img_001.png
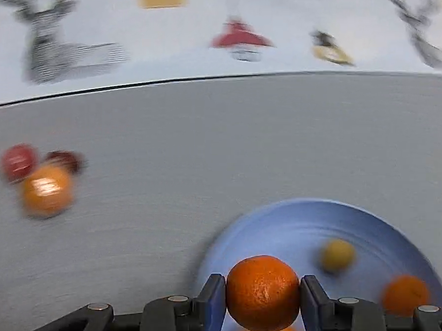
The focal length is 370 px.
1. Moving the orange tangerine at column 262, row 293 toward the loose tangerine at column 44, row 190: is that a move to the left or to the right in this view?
left
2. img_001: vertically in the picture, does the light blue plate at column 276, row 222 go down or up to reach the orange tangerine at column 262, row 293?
down
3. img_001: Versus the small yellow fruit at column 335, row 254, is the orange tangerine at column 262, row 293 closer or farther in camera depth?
closer
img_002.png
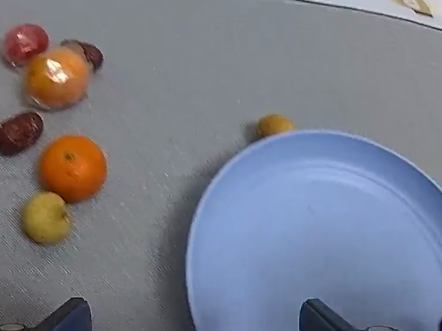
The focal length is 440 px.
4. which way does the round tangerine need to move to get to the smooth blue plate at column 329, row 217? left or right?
right
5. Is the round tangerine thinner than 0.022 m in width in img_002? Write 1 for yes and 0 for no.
0
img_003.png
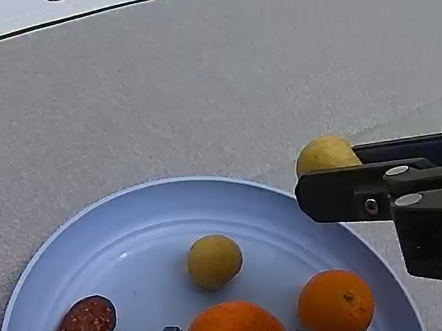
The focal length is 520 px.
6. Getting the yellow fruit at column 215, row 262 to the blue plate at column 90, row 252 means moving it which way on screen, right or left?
left
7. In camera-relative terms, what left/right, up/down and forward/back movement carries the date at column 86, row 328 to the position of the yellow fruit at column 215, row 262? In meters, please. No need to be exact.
0.06 to the right; 0.03 up; 0.03 forward
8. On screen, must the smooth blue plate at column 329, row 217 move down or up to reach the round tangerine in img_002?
up
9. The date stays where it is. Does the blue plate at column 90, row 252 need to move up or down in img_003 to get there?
down
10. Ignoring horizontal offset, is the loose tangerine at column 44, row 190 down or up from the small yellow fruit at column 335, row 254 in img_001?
up
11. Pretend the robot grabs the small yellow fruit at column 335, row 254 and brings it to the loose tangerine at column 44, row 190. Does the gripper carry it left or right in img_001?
left
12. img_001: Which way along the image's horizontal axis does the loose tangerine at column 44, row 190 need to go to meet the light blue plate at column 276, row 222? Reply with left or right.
right
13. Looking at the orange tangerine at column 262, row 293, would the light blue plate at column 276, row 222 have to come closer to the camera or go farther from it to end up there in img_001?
closer
